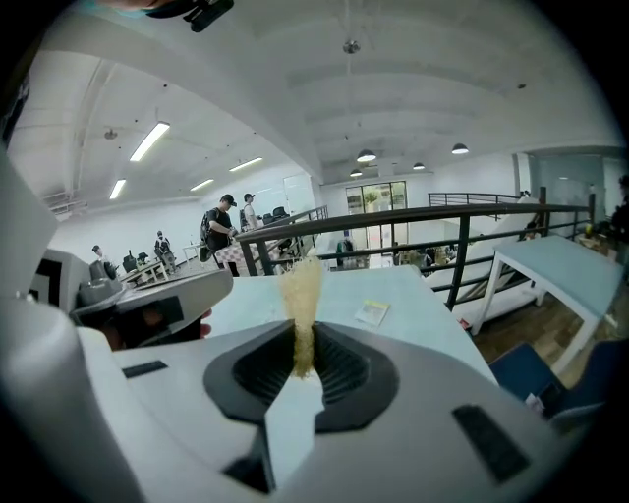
1. What is the range offset of point column 247, row 312 behind the thin yellow sponge at pixel column 300, row 306?
around 46 centimeters
2. Which is the more faraway one, point column 262, row 376 or point column 227, row 239?
point column 227, row 239
3. What depth would a depth sensor at the camera report for point column 352, row 127?
around 338 centimeters
